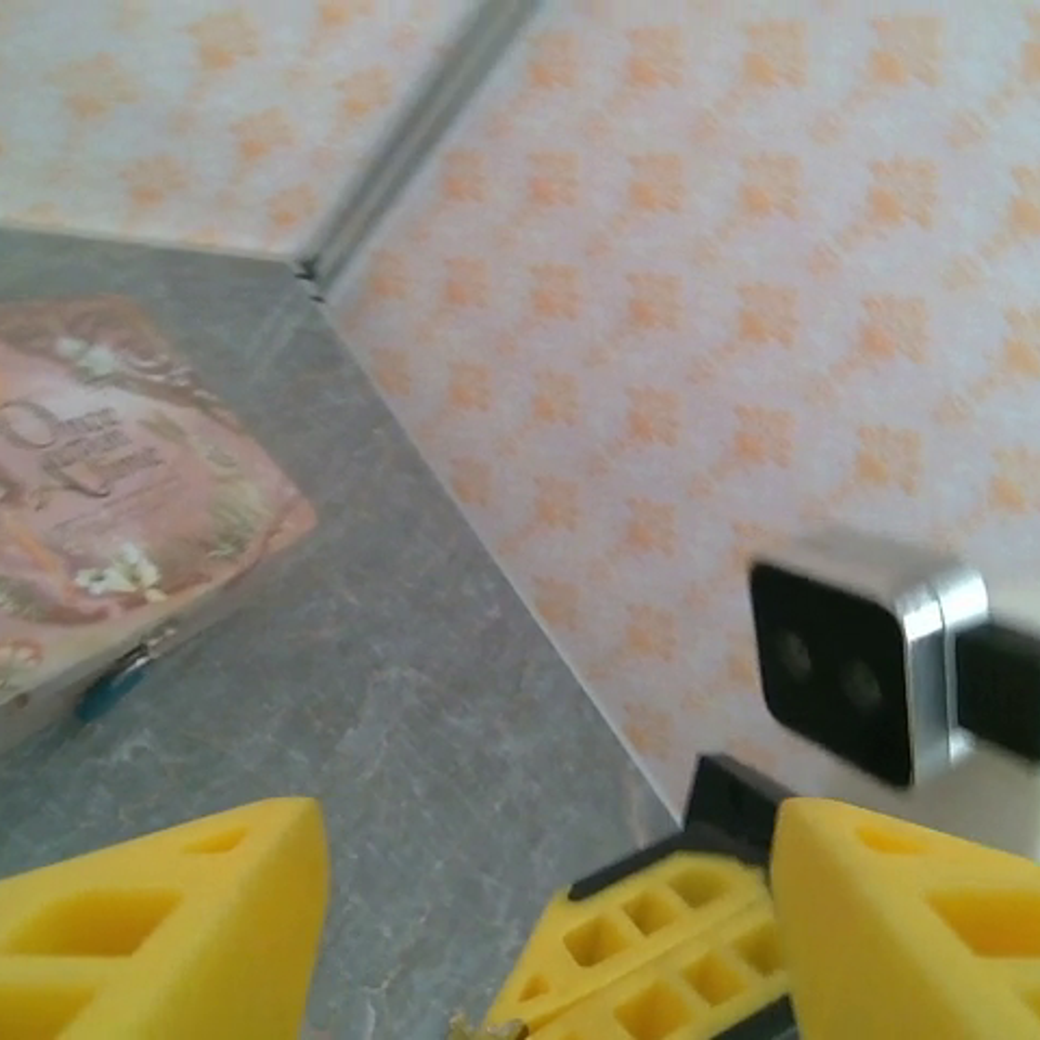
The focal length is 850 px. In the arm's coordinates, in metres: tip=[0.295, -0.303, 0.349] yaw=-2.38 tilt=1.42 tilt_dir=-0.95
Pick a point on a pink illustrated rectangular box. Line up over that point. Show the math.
Pink illustrated rectangular box: at (79, 499)
Going straight down, the gripper lands: below the image
Error right in the image ~ -0.068 m
Error up in the image ~ 0.254 m
Image right, in the arm's axes = (cos(yaw), sin(yaw)) = (cos(-2.38), sin(-2.38)) = (-0.724, -0.690)
Image up, in the arm's axes = (-sin(yaw), cos(yaw)) = (0.690, -0.724)
Move = error right * image right + error up * image up = -0.068 * (-0.724, -0.690) + 0.254 * (0.690, -0.724) = (0.224, -0.137) m
New position = tip + move = (0.295, -0.303) + (0.224, -0.137) = (0.519, -0.440) m
Distance to move = sqrt(0.224**2 + (-0.137)**2) = 0.263 m
Lined up before moving (within 0.02 m)? 0.263 >= 0.02, so no
